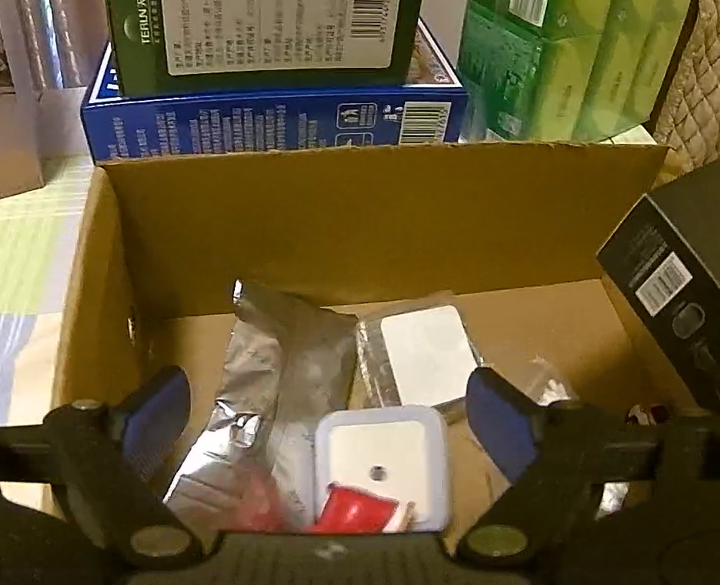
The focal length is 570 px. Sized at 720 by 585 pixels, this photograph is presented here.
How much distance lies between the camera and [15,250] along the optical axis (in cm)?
37.1

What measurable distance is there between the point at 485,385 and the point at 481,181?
196 mm

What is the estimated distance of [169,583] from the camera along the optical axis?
0.055 metres

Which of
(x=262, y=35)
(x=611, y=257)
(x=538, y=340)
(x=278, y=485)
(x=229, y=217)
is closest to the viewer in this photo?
(x=611, y=257)

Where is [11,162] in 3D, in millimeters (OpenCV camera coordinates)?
(-270, -97, 379)

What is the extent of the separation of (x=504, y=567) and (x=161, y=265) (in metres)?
0.282

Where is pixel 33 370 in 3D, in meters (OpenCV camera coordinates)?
(-0.201, 0.053, 0.314)

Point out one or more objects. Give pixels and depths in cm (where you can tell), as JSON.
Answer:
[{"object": "red toy", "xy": [356, 511]}, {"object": "carton", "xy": [385, 205], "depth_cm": 30.5}]

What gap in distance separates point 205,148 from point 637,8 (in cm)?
38.2

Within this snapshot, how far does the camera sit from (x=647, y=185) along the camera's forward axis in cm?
33.3

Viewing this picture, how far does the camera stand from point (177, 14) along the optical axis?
309mm

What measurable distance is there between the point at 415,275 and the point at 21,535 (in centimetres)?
31.5

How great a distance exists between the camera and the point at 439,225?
326 millimetres

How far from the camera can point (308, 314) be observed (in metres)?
0.321

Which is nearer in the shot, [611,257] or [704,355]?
[704,355]

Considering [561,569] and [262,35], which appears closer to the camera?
[561,569]

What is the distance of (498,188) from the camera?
1.023 ft

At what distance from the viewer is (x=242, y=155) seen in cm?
26.3
